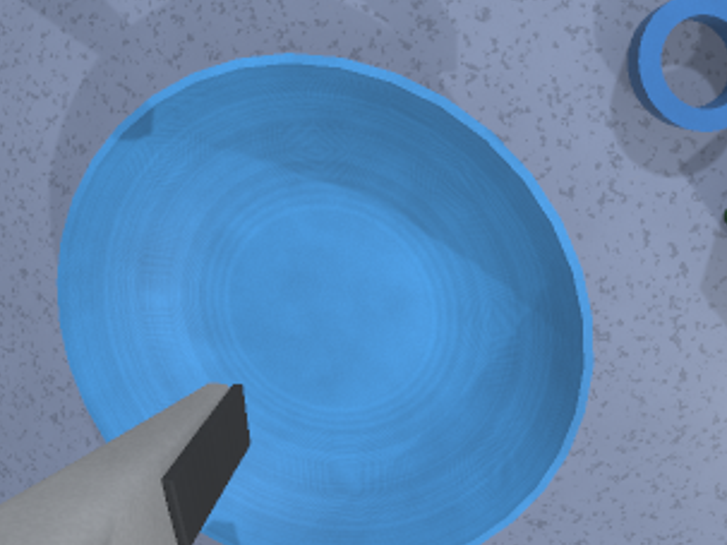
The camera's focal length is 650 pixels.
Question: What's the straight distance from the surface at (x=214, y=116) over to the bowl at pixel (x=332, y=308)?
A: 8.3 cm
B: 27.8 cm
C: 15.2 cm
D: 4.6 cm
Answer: A

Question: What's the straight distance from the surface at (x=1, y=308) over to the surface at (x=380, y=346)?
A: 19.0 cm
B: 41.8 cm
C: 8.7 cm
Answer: A

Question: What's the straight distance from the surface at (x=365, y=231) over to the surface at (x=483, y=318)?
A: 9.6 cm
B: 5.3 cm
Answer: B

